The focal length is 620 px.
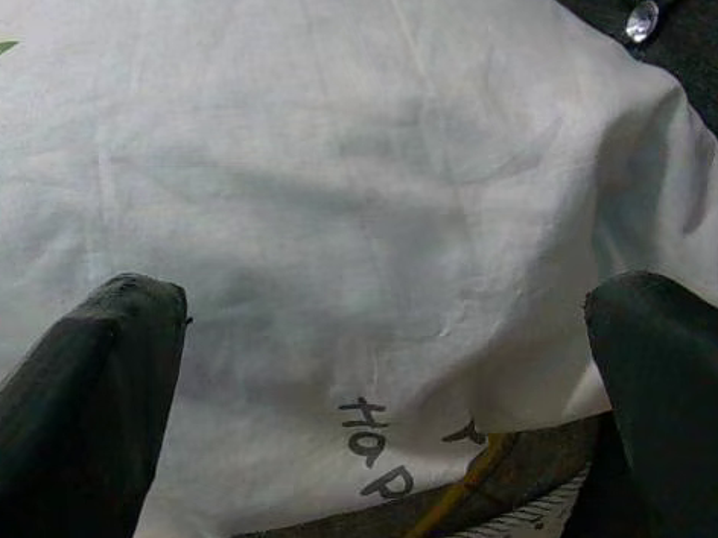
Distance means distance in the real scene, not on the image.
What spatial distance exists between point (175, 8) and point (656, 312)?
20.0cm

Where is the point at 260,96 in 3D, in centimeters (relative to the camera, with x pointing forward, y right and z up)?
(19.9, -3.2, 5.6)

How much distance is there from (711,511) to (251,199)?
14.7cm

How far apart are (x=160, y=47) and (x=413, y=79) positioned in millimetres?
87

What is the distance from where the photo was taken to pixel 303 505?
0.748 ft

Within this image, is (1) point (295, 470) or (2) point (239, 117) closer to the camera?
(2) point (239, 117)

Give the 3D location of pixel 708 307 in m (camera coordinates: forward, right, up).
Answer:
(0.083, 0.046, -0.005)

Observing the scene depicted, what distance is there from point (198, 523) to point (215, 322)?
0.247 feet

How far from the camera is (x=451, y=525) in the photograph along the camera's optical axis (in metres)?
0.30

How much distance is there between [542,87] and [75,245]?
159mm

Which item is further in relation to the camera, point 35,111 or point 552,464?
point 552,464

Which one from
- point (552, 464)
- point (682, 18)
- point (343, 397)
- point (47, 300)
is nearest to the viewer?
point (47, 300)

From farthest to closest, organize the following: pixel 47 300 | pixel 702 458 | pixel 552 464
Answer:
pixel 552 464, pixel 47 300, pixel 702 458

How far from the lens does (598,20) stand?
0.31 m

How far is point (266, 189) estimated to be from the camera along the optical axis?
19.1 centimetres

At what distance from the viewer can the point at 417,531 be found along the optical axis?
0.29m

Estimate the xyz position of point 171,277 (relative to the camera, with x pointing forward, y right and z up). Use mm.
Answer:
(189, -58, -3)

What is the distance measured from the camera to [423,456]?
0.781 feet

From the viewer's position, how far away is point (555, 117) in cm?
20.2

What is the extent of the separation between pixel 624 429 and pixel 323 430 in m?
0.14

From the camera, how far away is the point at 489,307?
0.20 metres

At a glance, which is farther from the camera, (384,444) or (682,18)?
(682,18)

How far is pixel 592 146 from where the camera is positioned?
0.20 m
